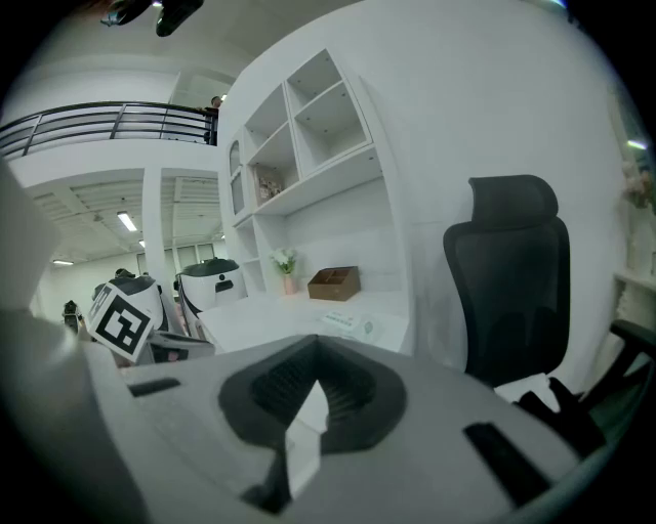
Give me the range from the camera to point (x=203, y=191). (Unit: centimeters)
approximately 222.9 cm

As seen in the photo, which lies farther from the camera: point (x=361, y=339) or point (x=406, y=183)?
point (x=406, y=183)

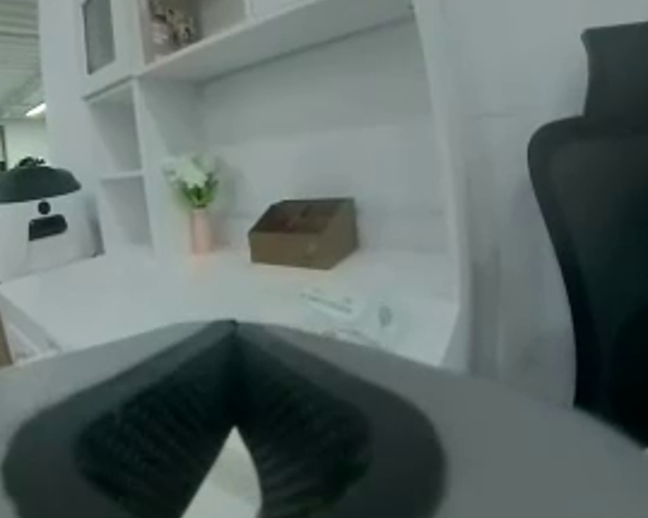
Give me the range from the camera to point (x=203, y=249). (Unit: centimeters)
approximately 96.3 cm

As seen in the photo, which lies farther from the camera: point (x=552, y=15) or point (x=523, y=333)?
point (x=523, y=333)

